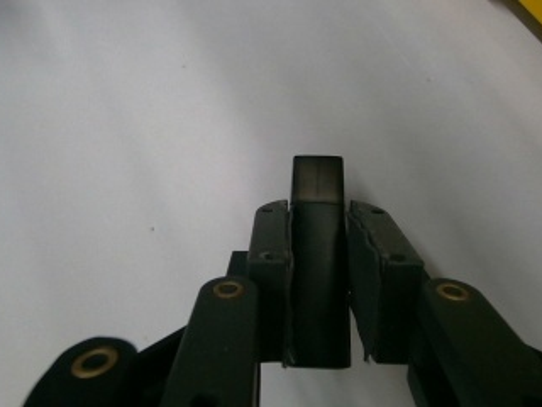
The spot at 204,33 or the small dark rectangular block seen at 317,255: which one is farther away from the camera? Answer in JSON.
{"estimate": "spot at 204,33"}
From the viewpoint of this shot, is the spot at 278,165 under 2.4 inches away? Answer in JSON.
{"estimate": false}
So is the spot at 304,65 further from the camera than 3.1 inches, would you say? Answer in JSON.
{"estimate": true}
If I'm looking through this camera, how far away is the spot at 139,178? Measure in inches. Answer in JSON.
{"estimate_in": 5.9}
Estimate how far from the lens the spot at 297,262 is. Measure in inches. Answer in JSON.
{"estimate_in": 3.4}
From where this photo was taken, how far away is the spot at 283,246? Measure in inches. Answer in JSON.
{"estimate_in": 3.0}
